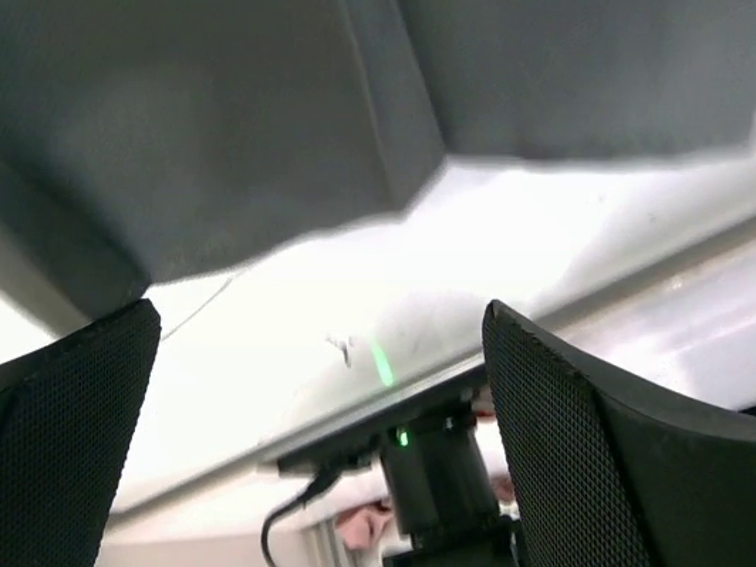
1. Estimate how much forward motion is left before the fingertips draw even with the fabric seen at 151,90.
~1.2 centimetres
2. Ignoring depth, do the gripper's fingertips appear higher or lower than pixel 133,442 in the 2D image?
Higher
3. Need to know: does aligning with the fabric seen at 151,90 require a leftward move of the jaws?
Yep
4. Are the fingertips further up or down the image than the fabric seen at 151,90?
Down
